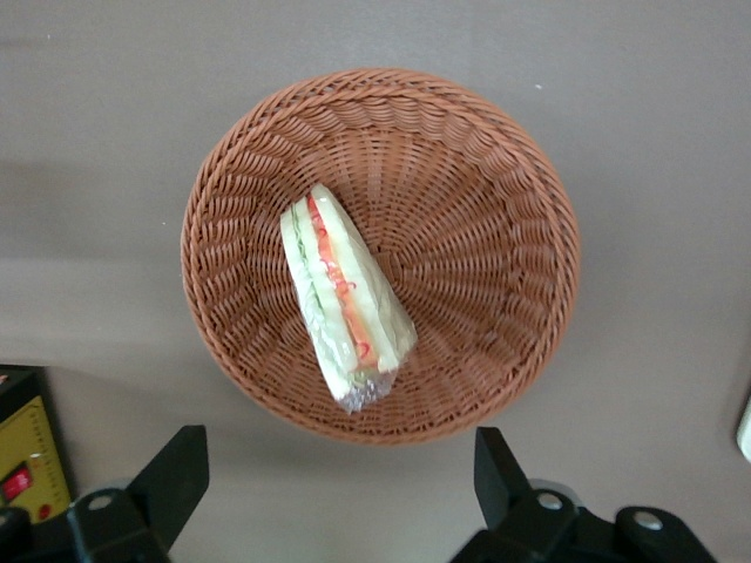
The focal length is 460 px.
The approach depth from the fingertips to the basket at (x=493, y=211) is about 20.6 centimeters.
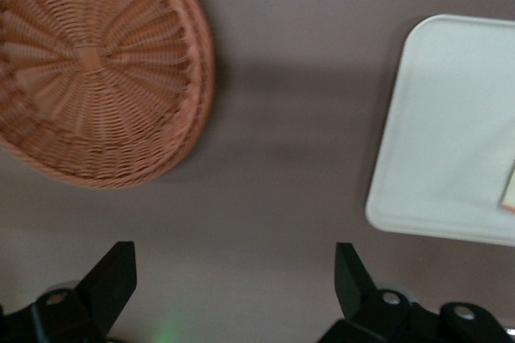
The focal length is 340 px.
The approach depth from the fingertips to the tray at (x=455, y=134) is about 23.6 centimeters.
